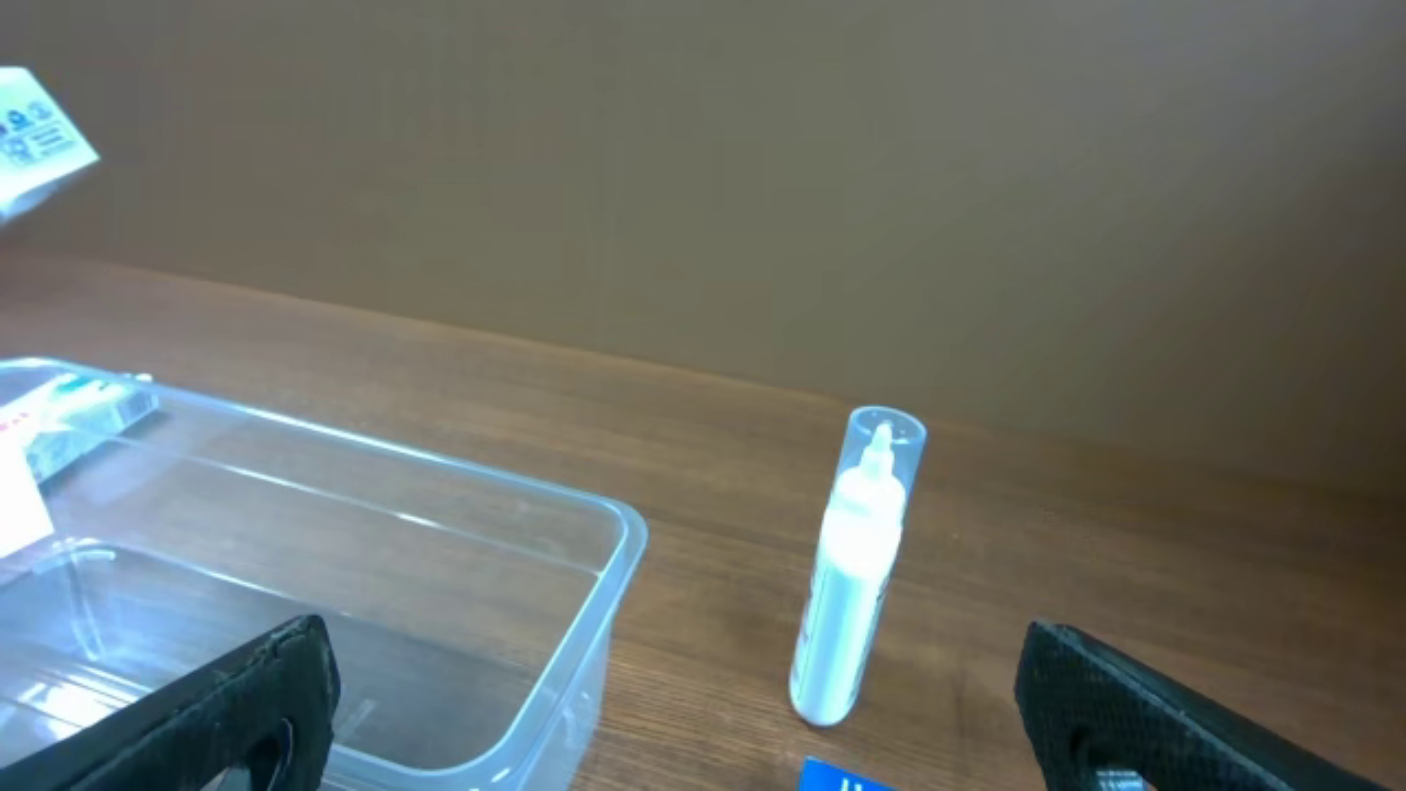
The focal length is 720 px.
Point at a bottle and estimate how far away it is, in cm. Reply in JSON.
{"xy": [882, 453], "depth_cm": 26.9}
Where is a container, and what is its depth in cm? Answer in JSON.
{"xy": [247, 517], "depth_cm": 38.9}
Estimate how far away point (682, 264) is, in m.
0.596
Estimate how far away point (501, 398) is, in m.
0.549
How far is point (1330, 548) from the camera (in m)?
0.485
